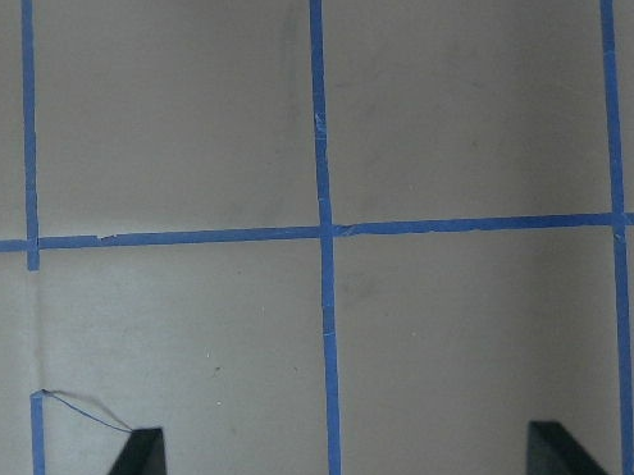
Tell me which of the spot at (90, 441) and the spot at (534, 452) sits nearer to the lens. The spot at (534, 452)
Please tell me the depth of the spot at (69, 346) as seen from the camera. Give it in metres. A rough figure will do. 0.49 metres
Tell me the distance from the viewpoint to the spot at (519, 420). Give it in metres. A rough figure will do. 0.49 metres
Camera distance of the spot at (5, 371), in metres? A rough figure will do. 0.49 metres
